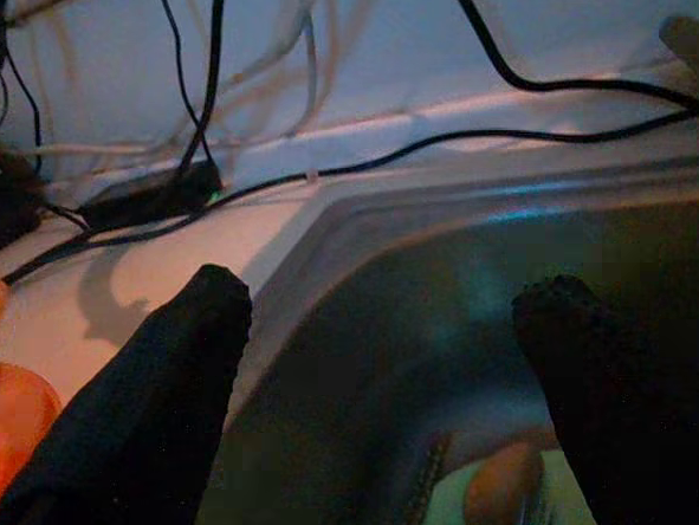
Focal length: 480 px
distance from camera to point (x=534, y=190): 11.5 inches.
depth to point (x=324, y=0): 13.5 inches.
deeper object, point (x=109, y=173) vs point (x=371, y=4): Point (x=109, y=173).
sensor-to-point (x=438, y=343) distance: 12.5 inches.
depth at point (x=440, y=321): 12.2 inches.
